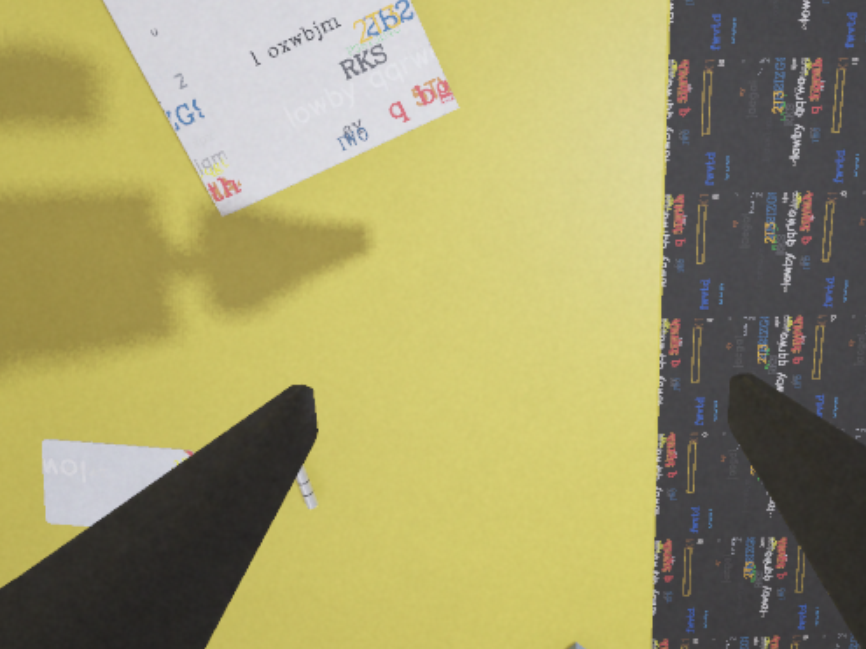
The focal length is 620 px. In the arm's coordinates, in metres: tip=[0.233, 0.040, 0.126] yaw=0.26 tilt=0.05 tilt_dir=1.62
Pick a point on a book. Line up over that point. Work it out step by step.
Book: at (237, 14)
Going straight down, the gripper lands at: (513, 227)
Offset right in the image ≈ -0.133 m
Offset up in the image ≈ 0.111 m
Image right, in the arm's axes = (cos(yaw), sin(yaw)) = (cos(0.26), sin(0.26)) = (0.966, 0.257)
Image up, in the arm's axes = (-sin(yaw), cos(yaw)) = (-0.257, 0.966)
Move = offset right · image right + offset up · image up = -0.133 · (0.966, 0.257) + 0.111 · (-0.257, 0.966) = (-0.157, 0.073) m
Goal = tip + move = (0.233, 0.040) + (-0.157, 0.073) = (0.076, 0.113) m
Length of the move = √((-0.157)² + 0.073²) = 0.173 m
Lined up already (within 0.02 m)? 0.173 ≥ 0.02, so no
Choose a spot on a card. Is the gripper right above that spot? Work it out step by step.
Card: at (98, 476)
Going straight down, the gripper lands at: (513, 227)
Offset right in the image ≈ -0.245 m
Offset up in the image ≈ -0.140 m
Image right, in the arm's axes = (cos(yaw), sin(yaw)) = (cos(0.26), sin(0.26)) = (0.966, 0.257)
Image up, in the arm's axes = (-sin(yaw), cos(yaw)) = (-0.257, 0.966)
Move = offset right · image right + offset up · image up = -0.245 · (0.966, 0.257) + (-0.140) · (-0.257, 0.966) = (-0.201, -0.198) m
Goal = tip + move = (0.233, 0.040) + (-0.201, -0.198) = (0.032, -0.158) m
Length of the move = √((-0.201)² + (-0.198)²) = 0.282 m
Lined up (within 0.02 m)? 0.282 ≥ 0.02, so no
